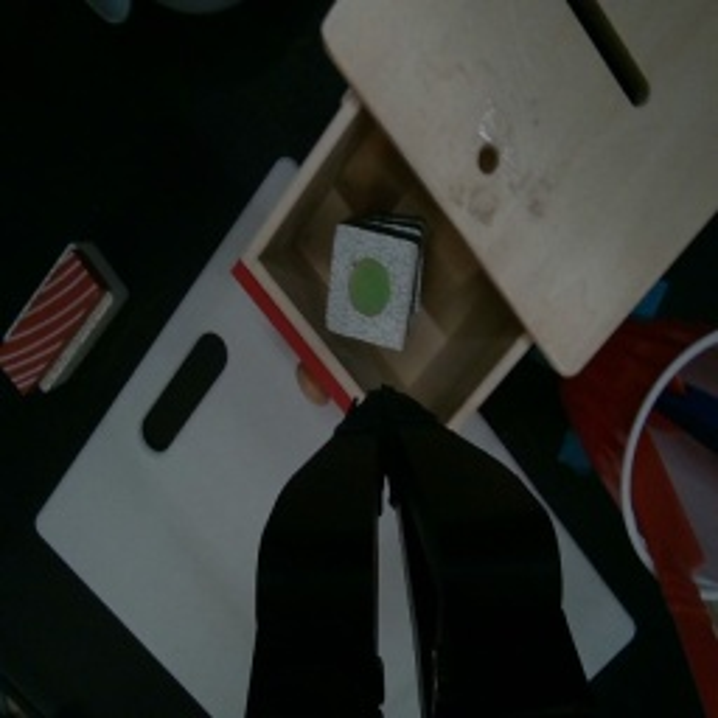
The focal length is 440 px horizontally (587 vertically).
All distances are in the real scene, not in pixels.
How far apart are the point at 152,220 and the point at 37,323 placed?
0.09 meters

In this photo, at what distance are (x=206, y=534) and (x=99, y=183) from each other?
7.69 inches

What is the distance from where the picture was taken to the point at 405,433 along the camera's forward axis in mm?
109

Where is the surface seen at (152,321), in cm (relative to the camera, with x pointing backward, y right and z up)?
(-29.7, -14.2, 2.0)

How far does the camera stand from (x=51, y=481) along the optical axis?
318 mm

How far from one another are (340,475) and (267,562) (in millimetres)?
24

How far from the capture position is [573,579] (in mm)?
325

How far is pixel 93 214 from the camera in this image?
28.5 cm

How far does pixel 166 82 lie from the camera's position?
0.27 m

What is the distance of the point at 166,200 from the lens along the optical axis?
0.28 meters

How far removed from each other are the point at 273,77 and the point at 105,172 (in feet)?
0.39

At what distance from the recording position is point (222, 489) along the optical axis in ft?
1.05

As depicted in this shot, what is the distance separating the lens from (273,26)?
0.863ft

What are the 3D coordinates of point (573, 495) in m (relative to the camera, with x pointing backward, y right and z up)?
(-0.316, 0.153, -0.073)
